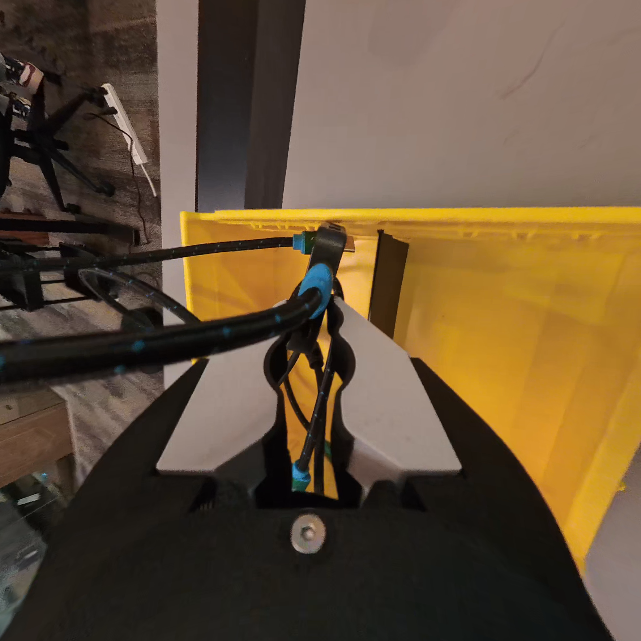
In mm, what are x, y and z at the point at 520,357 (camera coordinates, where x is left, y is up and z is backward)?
(-149, -29, -221)

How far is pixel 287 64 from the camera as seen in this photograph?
0.845 ft

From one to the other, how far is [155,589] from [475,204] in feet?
0.834

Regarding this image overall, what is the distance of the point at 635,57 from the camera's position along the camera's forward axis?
170 mm

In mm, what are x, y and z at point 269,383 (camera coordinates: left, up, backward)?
(15, -19, -84)

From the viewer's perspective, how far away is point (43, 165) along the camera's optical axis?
141.5 centimetres

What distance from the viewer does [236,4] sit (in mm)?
267

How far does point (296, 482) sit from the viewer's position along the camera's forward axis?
0.496ft

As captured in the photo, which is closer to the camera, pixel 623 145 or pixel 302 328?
pixel 302 328

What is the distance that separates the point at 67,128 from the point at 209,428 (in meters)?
2.268

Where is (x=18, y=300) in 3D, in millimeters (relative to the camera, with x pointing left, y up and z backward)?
(1520, 94, -1422)

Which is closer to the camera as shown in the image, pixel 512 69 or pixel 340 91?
pixel 512 69

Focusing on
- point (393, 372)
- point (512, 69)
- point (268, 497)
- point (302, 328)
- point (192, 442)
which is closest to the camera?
point (192, 442)

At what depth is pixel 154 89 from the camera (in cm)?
123.5

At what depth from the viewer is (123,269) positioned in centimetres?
157.3

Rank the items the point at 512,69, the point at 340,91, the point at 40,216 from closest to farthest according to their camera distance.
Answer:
the point at 512,69 < the point at 340,91 < the point at 40,216

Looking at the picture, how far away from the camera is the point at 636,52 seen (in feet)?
0.555

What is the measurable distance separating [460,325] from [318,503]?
167 millimetres

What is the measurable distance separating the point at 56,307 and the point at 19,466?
1.355 meters

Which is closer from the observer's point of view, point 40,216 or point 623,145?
point 623,145

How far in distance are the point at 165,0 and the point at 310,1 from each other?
6.86 inches

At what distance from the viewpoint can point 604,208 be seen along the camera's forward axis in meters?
0.099

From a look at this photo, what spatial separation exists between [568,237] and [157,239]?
160.6 centimetres
